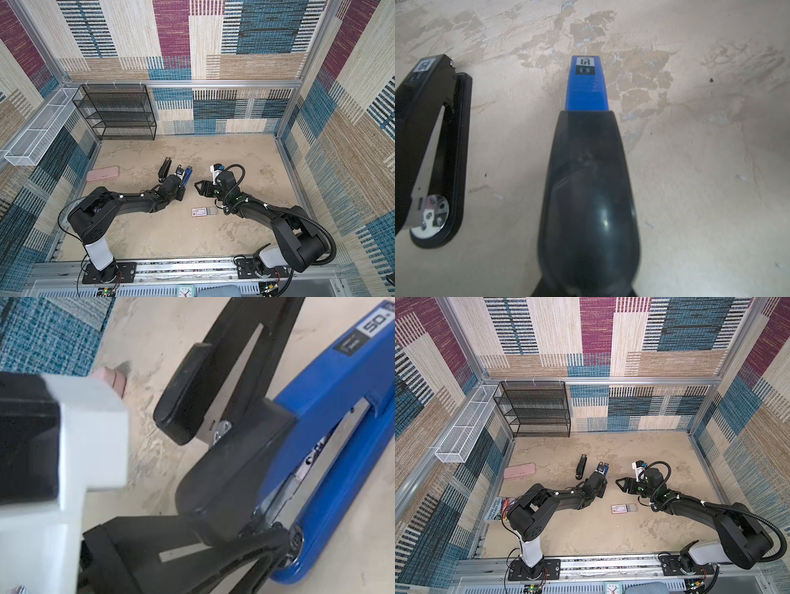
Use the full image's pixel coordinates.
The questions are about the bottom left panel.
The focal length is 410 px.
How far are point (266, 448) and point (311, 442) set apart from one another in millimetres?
25

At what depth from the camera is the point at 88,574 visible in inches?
7.08

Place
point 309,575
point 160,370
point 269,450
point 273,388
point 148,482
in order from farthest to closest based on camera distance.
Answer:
point 160,370
point 148,482
point 273,388
point 309,575
point 269,450

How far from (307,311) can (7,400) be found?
236 mm

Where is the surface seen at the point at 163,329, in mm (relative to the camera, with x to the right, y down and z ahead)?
(-32, -124, 519)

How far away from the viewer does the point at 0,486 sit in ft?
0.442

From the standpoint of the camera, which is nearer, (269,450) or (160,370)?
(269,450)

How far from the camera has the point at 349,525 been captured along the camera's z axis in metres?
0.211

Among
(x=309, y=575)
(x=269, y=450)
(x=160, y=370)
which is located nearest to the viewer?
(x=269, y=450)

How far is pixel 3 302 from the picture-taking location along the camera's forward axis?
717 millimetres

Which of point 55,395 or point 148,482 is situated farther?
point 148,482

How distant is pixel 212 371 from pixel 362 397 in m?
0.127

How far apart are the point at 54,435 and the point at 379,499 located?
0.152 metres

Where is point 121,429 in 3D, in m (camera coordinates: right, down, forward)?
(-0.022, -0.004, 0.143)

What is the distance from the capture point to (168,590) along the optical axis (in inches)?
6.56

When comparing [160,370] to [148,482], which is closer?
[148,482]

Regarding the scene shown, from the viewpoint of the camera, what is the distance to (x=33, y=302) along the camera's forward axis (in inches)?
28.96

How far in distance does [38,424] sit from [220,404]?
18.9 centimetres

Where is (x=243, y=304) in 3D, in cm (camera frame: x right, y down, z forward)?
(3.5, -9.3, 30.1)

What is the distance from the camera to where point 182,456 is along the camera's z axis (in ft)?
1.270

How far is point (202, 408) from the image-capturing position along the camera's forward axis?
300mm

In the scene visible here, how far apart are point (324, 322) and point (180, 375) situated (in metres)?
0.107

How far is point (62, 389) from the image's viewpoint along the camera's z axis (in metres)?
0.145
